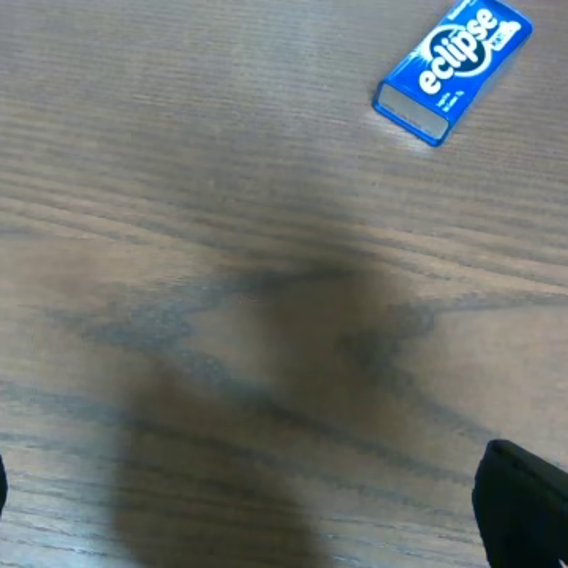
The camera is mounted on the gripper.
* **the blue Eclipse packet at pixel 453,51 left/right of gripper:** Right.
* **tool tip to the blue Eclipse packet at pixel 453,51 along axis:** 188 mm.
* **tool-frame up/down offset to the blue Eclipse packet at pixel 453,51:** 66 mm up.
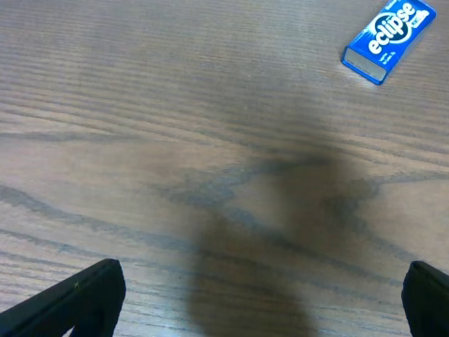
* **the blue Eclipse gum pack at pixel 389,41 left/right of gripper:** Right.
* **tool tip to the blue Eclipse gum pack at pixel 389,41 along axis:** 178 mm.
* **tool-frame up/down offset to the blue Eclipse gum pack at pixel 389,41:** 58 mm up.
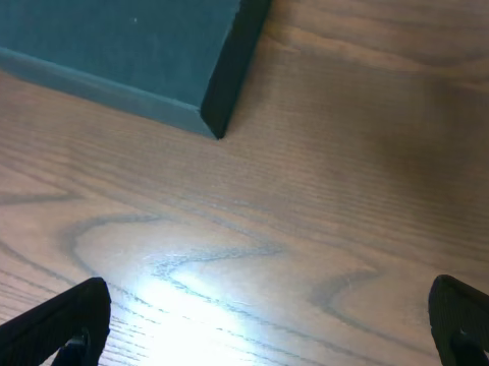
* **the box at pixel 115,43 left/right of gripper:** Left.
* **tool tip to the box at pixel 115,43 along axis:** 175 mm.
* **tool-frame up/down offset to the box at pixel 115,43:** 64 mm up.
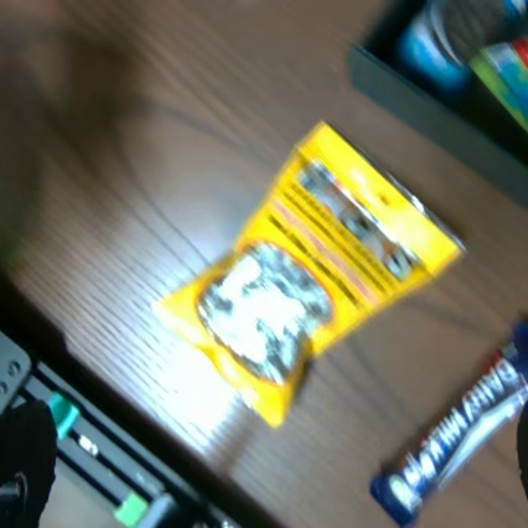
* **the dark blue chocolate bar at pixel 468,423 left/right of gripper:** Right.
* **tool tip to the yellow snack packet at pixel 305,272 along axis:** 184 mm.
